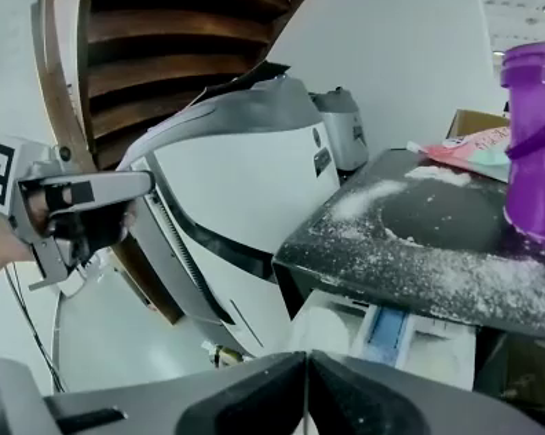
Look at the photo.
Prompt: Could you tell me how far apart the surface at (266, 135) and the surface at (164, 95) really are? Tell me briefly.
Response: About 53.5 in, straight-line.

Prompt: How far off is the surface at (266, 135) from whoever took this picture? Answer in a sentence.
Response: I'd say 15.6 in.

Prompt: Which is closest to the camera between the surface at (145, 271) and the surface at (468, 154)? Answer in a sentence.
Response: The surface at (468, 154) is closest.

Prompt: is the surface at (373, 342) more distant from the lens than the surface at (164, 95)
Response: nope

